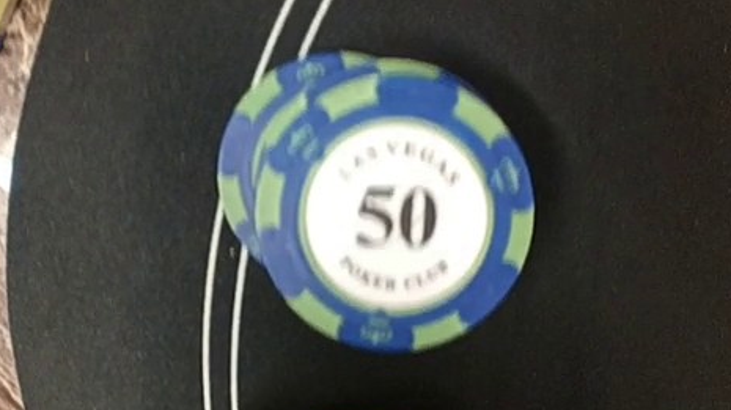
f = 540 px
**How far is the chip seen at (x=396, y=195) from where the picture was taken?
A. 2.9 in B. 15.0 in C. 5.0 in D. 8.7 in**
A

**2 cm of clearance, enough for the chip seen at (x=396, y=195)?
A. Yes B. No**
B

